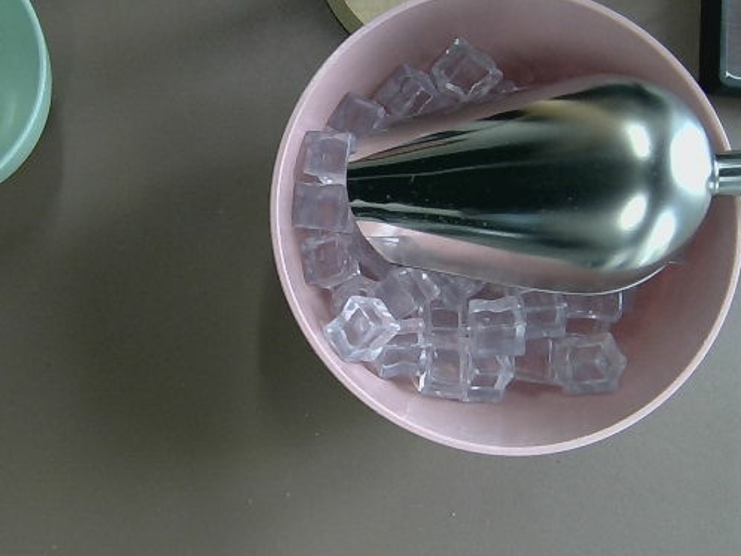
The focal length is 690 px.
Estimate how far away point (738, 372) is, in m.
0.38
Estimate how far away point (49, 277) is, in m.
0.37
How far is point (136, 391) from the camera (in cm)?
36.3
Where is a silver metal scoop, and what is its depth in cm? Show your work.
Pixel: (575, 189)
Endpoints: (550, 88), (596, 292)
Size in the image = √((596 - 550)² + (292 - 88)²) = 209 px
Real size ≈ 8.7 cm
Distance = focal length · real size / size in the image = 690 · 8.7 / 209 = 28.7 cm
